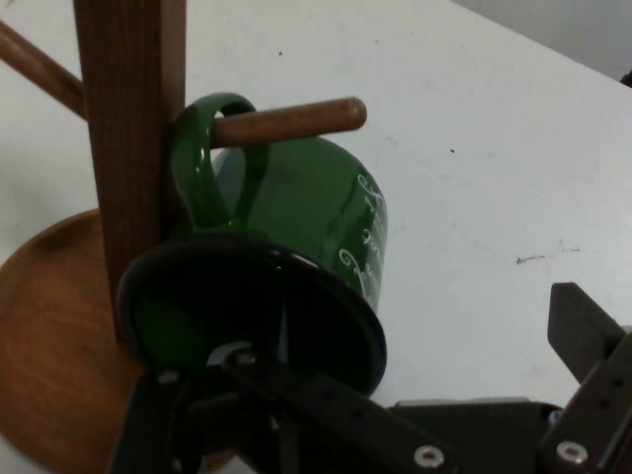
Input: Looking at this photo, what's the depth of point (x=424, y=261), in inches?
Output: It's 14.1 in away.
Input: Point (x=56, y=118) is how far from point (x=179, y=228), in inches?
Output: Straight line: 8.8 in.
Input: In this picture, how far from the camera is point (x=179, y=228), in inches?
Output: Somewhere near 7.5 in.
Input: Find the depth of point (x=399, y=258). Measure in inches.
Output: Around 14.0 in.
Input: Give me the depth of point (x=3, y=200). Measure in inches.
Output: Somewhere near 12.7 in.
